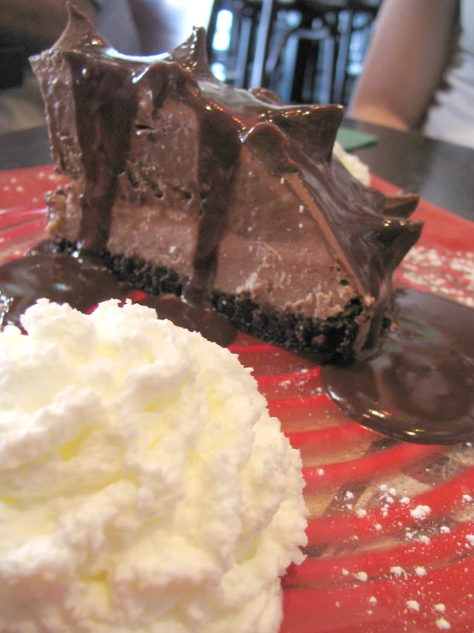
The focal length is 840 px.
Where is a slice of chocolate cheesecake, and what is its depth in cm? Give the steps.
Pixel: (220, 194)
Endpoints: (32, 63), (391, 310)
Apparent span = sqrt((391 - 32)**2 + (310 - 63)**2) = 436 px
Actual span ~ 12.5 cm
Distance = focal length * actual span / apparent span = 840 * 12.5 / 436 = 24.1 cm
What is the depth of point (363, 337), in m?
0.231
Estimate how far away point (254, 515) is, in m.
0.160
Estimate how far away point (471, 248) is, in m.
0.308
